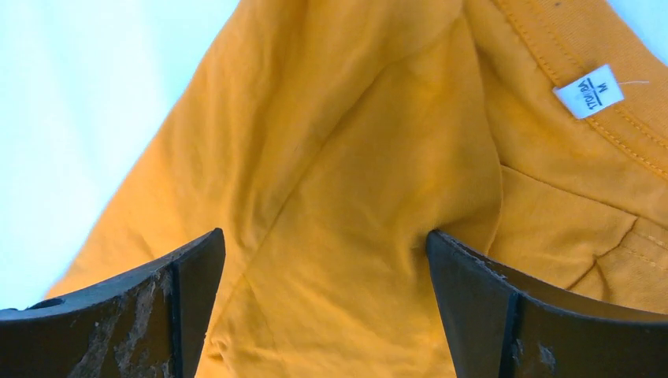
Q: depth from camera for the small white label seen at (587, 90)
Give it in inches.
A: The camera is 4.6 in from the small white label seen at (587, 90).
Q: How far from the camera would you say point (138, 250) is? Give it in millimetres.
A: Depth: 195 mm.
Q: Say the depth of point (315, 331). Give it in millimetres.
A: Its depth is about 171 mm.
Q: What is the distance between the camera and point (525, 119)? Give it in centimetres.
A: The depth is 12.9 cm.
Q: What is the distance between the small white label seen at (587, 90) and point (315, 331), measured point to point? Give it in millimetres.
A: About 154 mm, straight-line.
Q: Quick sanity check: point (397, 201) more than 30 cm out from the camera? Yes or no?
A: no
